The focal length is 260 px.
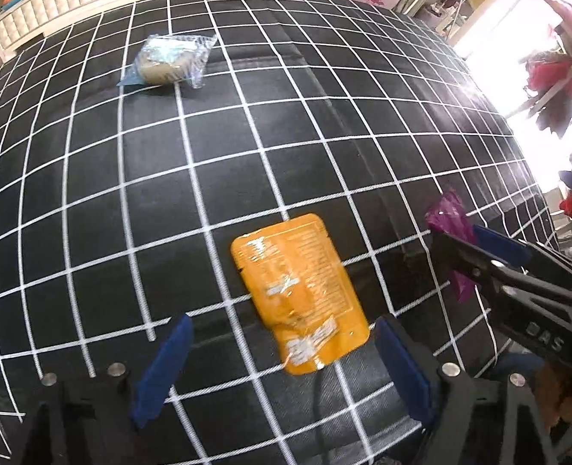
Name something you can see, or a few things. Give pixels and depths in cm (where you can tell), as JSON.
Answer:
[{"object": "clear-wrapped pastry", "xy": [169, 61]}, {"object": "flat orange snack pouch", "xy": [299, 290], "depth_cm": 14.2}]

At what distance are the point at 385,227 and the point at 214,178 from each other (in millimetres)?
119

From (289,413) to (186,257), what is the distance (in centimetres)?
10.7

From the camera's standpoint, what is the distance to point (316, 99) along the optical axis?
198 mm

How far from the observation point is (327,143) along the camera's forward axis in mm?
186

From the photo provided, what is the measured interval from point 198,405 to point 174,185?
13.0 centimetres

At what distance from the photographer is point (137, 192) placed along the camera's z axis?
0.469 feet

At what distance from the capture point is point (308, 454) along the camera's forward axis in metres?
0.116

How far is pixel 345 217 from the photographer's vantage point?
0.170 m

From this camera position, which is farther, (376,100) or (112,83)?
(376,100)

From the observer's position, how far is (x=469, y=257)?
126 millimetres

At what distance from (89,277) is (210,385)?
9.4 cm

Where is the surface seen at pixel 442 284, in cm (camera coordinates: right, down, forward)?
(12.0, 3.9, 17.3)

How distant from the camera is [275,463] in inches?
4.35

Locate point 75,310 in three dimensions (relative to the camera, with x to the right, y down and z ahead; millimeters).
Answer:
(-125, 45, 113)

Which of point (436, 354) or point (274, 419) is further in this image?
point (436, 354)

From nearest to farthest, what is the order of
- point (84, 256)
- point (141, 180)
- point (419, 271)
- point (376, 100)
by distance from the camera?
point (84, 256)
point (141, 180)
point (419, 271)
point (376, 100)

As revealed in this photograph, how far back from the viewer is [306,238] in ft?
0.505
